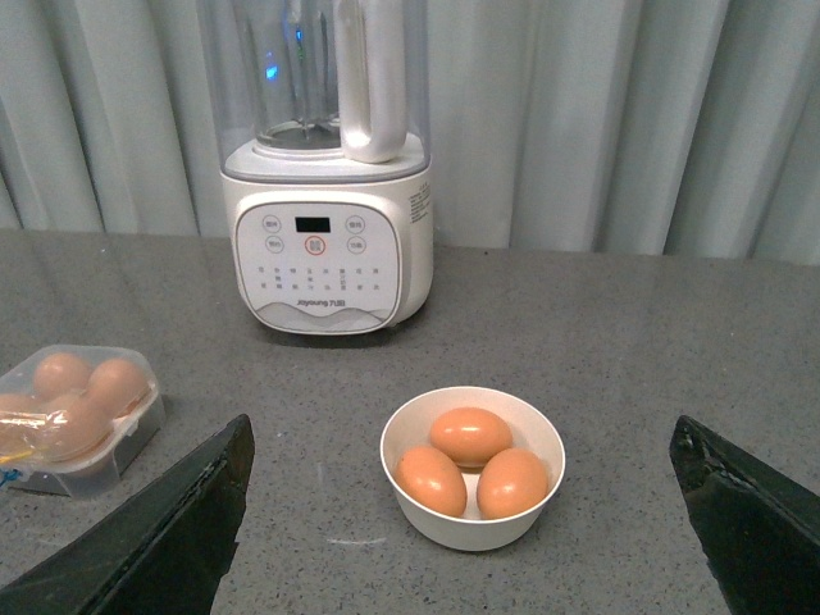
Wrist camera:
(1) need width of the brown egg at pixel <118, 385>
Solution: 42 mm
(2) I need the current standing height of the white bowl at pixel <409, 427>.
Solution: 44 mm
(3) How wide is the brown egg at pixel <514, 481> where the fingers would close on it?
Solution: 47 mm
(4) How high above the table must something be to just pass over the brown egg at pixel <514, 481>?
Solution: 43 mm
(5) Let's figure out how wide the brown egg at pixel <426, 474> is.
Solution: 33 mm
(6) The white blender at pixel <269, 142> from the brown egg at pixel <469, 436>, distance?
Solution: 337 mm
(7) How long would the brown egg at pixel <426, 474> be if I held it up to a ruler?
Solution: 47 mm
